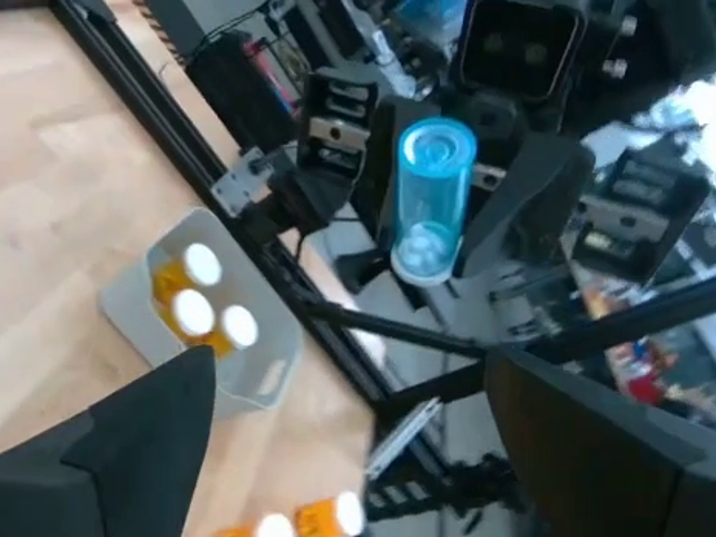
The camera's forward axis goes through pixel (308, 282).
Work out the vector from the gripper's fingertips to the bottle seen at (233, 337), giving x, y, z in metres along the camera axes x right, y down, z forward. (-0.084, 0.036, 0.394)
